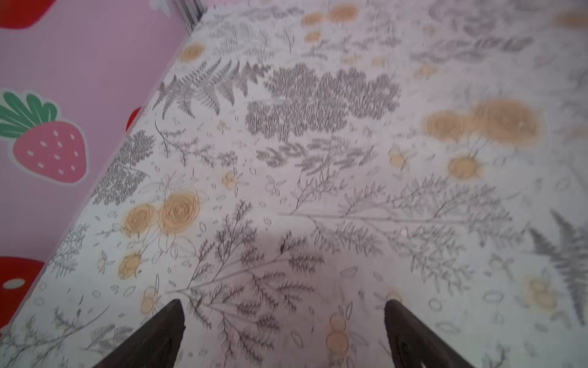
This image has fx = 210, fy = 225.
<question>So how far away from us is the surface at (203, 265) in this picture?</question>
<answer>6.2 inches</answer>
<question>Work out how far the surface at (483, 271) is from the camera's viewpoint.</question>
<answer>4.7 inches</answer>
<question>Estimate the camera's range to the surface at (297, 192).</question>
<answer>6.6 inches</answer>
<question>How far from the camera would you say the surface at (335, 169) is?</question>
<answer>6.6 inches</answer>
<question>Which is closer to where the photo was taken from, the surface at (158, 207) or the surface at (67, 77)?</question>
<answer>the surface at (158, 207)</answer>
